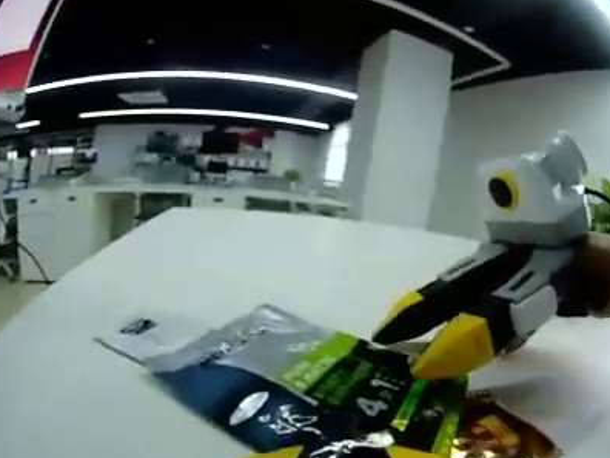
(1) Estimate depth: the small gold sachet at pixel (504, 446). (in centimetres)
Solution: 10.8 cm
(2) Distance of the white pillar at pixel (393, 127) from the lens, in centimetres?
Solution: 279.5 cm
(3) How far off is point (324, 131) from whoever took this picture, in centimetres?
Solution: 575.8 cm
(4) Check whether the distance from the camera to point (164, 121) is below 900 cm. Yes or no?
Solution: yes
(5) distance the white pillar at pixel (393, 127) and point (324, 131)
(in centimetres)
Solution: 311.0 cm
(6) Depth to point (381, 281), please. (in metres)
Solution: 0.383 m
